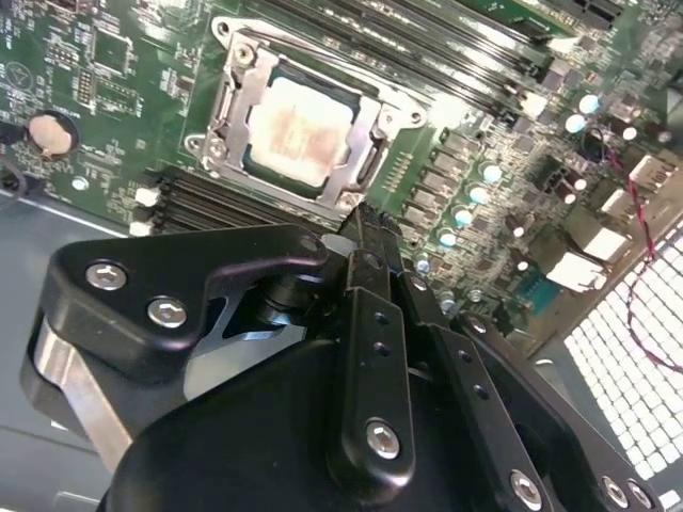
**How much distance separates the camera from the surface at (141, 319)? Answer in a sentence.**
Along the camera's viewing axis, the surface at (141, 319) is 6.6 centimetres out.

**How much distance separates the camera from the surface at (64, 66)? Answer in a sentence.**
Along the camera's viewing axis, the surface at (64, 66) is 19.4 centimetres out.

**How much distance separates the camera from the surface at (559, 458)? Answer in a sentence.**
Along the camera's viewing axis, the surface at (559, 458) is 8.6 centimetres out.

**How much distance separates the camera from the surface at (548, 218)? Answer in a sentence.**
Along the camera's viewing axis, the surface at (548, 218) is 22.2 centimetres out.

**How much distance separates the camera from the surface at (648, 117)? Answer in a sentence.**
Along the camera's viewing axis, the surface at (648, 117) is 19.3 centimetres out.

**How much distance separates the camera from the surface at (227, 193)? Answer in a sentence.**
Along the camera's viewing axis, the surface at (227, 193) is 22.0 centimetres out.

